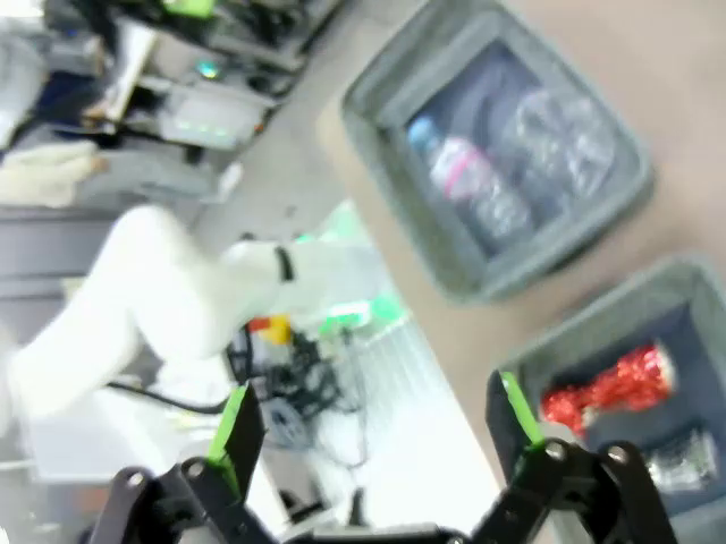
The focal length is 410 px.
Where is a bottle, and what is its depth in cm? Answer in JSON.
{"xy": [462, 175], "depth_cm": 41.2}
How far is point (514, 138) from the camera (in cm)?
39.0
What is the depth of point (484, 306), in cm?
43.2
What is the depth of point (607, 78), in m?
0.320
